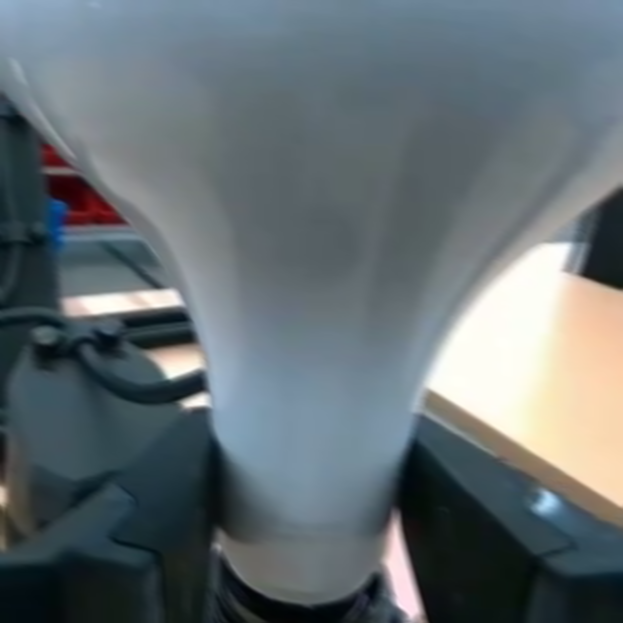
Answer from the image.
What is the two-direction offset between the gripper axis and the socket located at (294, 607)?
Left: 0.3 cm; down: 2.3 cm
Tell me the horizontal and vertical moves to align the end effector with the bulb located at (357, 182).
Right: 0.0 cm; up: 4.9 cm
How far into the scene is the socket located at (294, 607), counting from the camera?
9.8 cm
